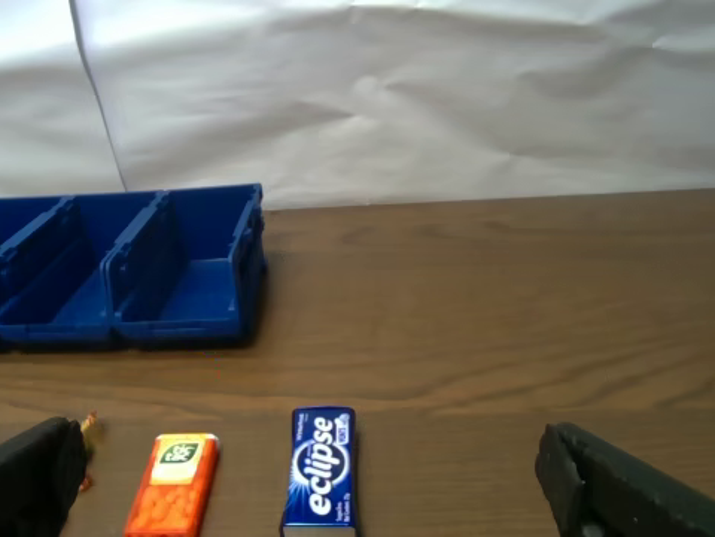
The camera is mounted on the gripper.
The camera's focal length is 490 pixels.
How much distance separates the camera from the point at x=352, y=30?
The point at x=352, y=30 sits about 50.9 cm away.
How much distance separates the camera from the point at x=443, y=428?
The point at x=443, y=428 sits about 31.4 cm away.
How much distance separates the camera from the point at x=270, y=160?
The point at x=270, y=160 sits about 58.1 cm away.
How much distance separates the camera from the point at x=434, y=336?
The point at x=434, y=336 sits about 39.6 cm away.
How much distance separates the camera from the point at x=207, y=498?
The point at x=207, y=498 sits about 26.5 cm away.
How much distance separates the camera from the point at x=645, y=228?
The point at x=645, y=228 sits about 54.4 cm away.
